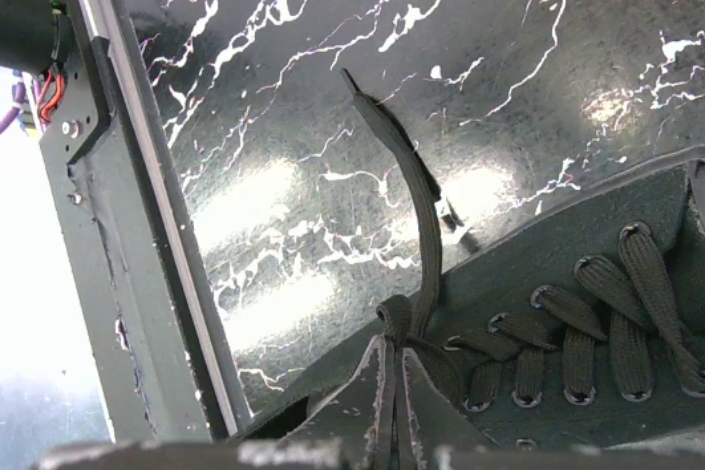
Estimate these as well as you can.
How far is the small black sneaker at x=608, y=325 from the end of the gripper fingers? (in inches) Around 2.5 inches to the small black sneaker at x=608, y=325.
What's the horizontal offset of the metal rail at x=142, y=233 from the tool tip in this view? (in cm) Just about 18.5 centimeters to the left.
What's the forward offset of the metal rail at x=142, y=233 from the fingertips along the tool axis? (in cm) 19.3 centimeters in the pointing direction.
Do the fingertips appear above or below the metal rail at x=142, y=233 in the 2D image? In the 2D image, the fingertips are below the metal rail at x=142, y=233.
